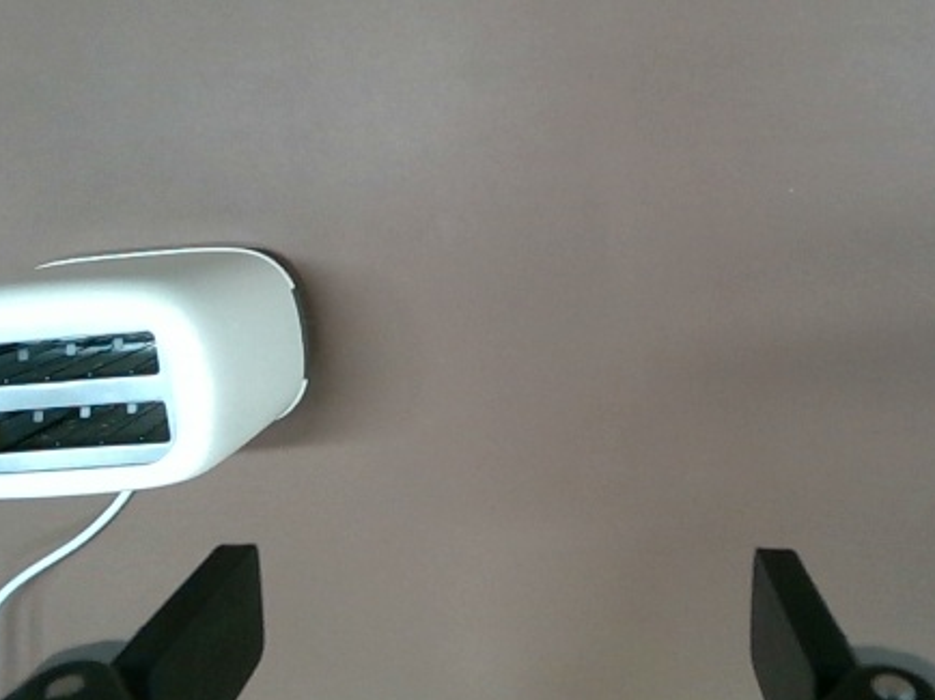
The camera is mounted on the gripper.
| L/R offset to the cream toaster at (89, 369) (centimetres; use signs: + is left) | 27.5 |
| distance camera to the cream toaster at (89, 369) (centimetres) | 50.4 |
